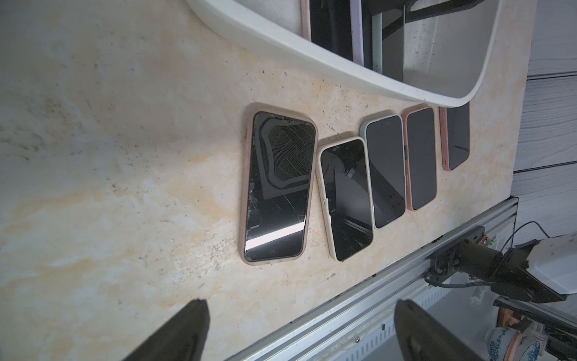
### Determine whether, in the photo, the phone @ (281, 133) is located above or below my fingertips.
above

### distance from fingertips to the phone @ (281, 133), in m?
0.157

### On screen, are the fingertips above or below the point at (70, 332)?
above

